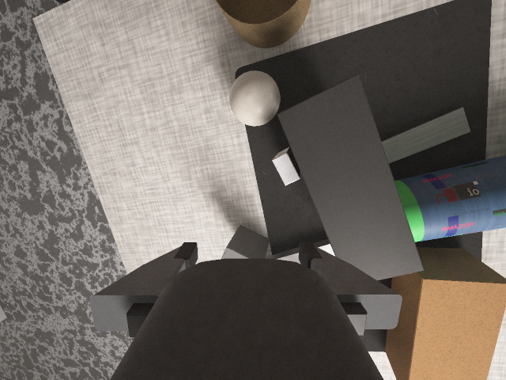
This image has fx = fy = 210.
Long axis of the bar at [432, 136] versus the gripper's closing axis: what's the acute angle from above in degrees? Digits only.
27
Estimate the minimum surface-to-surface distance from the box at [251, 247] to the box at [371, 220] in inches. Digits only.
3.3
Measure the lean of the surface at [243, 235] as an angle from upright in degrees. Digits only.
0
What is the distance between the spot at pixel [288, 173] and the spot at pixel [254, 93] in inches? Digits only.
3.4
